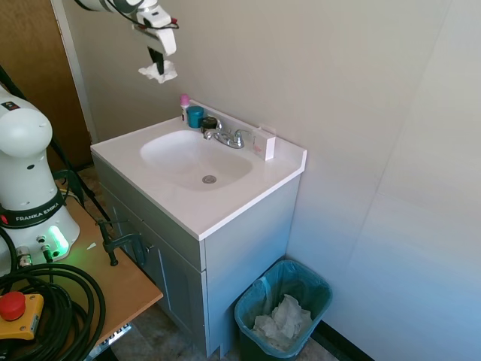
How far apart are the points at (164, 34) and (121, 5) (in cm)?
13.6
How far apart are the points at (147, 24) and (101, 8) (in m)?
0.121
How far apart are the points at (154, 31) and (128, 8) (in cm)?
10.0
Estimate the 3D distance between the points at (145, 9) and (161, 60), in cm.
16.8
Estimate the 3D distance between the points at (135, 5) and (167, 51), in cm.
14.5
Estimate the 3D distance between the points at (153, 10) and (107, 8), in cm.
13.2
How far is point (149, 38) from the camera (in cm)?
90.8
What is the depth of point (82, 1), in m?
0.772
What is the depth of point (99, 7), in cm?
76.6
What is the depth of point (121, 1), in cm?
73.2
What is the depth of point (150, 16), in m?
0.828
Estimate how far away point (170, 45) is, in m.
0.874
